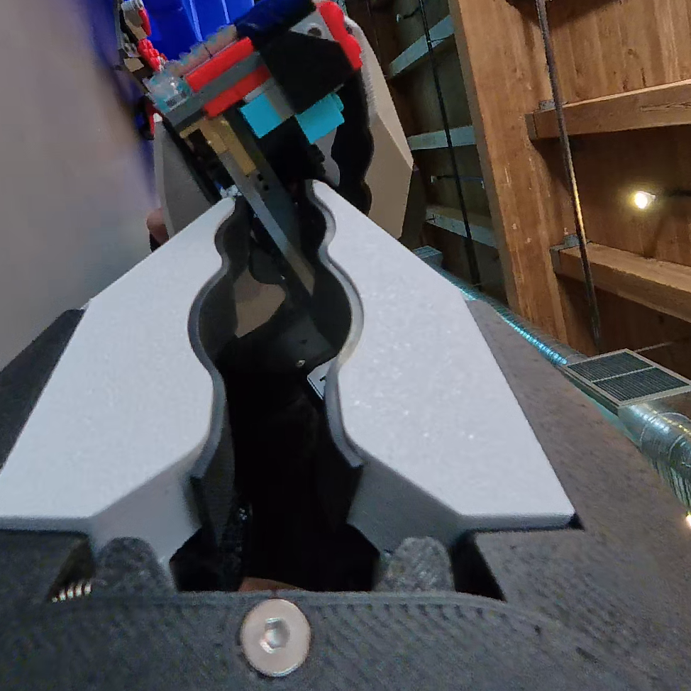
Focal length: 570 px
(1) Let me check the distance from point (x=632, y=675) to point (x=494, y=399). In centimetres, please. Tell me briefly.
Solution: Somewhere around 3.2 centimetres.
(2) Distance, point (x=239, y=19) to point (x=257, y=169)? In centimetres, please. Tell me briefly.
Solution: Around 3.4 centimetres, point to point.
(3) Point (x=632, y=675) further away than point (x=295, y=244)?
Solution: no
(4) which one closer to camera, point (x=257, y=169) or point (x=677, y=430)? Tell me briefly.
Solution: Point (x=257, y=169) is closer.
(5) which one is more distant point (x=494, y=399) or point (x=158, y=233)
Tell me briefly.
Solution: I'd go with point (x=158, y=233).
